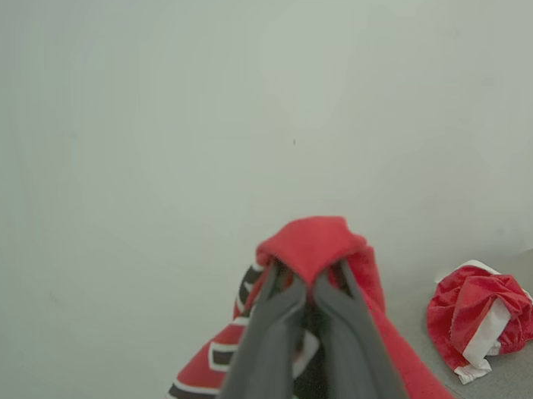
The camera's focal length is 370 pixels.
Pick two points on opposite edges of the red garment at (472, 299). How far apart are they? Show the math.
Actual span ≈ 15.5 cm
Endpoints: (454, 271), (507, 352)
Span in the image = √((507 − 454)² + (352 − 271)²) = 97 px
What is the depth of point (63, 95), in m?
0.46
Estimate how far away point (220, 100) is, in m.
0.58
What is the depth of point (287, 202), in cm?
71.1
